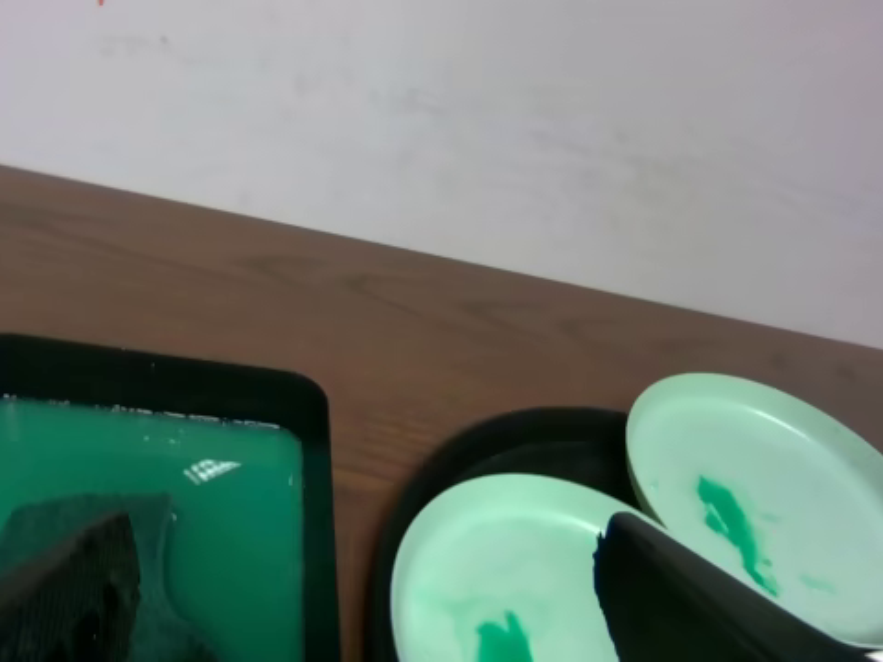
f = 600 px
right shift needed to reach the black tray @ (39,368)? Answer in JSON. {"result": false}
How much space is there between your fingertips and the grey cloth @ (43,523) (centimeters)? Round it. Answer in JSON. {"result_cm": 19}
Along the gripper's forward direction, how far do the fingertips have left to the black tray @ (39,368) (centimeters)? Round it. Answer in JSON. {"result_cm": 20}
